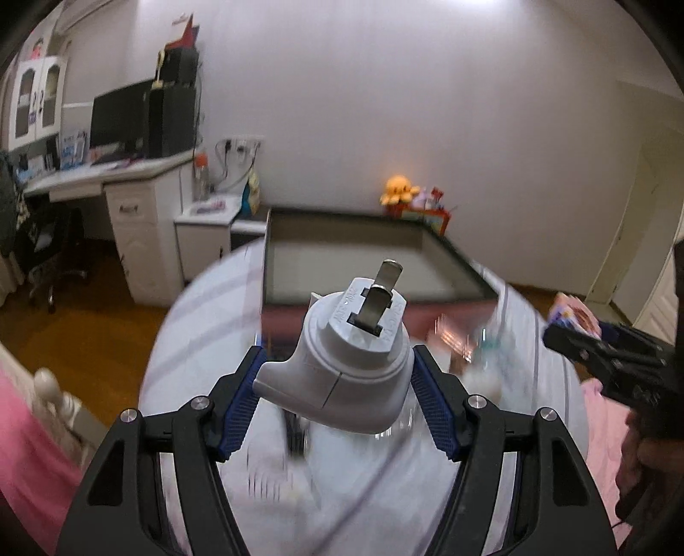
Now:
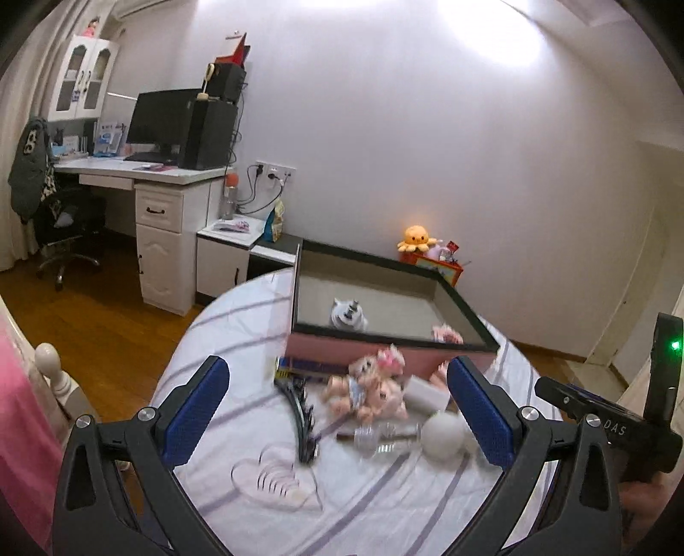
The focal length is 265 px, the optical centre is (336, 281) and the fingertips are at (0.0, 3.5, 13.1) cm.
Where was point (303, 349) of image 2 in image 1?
[279, 326]
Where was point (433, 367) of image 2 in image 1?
[427, 325]
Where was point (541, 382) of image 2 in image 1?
[550, 332]
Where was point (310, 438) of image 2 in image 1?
[298, 428]
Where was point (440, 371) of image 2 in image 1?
[436, 330]
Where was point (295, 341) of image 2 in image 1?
[271, 318]
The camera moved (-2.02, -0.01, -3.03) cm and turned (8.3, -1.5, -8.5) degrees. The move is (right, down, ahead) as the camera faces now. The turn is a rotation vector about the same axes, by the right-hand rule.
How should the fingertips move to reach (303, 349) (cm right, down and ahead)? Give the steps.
In image 1: (279, 326)
Lens distortion: small
Corrected for the turn = (279, 326) rotated by (-8.3, 1.5, 8.5) degrees = (275, 357)
Parallax in x = 275 − 303 = -28 px
Pixels from centre = 275 − 336 = -61 px
Depth = (focal length × move right − pixels from centre × move ahead) ÷ parallax = (265 × (-2.02) − (-61) × (-3.03)) ÷ (-28) = (-535.3 − 184.83) ÷ (-28) = -720.13 ÷ (-28) = 25.7 cm
Right of the camera ≈ -3.3 cm
Down from the camera ≈ 6.8 cm
From the fingertips = (right, down, depth) − fingertips = (-3.3, 6.8, 25.7) − (0.0, 3.5, 13.1) = (-3.3, 3.3, 12.6) cm
Between the fingers? no
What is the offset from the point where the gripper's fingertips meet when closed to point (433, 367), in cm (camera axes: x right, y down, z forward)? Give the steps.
In image 1: (427, 325)
Lens distortion: too large to triangulate
Estimated depth ≈ 29.4 cm
Right of the camera ≈ 11.7 cm
Down from the camera ≈ 10.4 cm
From the fingertips = (right, down, depth) − fingertips = (11.7, 10.4, 29.4) − (0.0, 3.5, 13.1) = (11.7, 6.9, 16.3) cm
Between the fingers? no
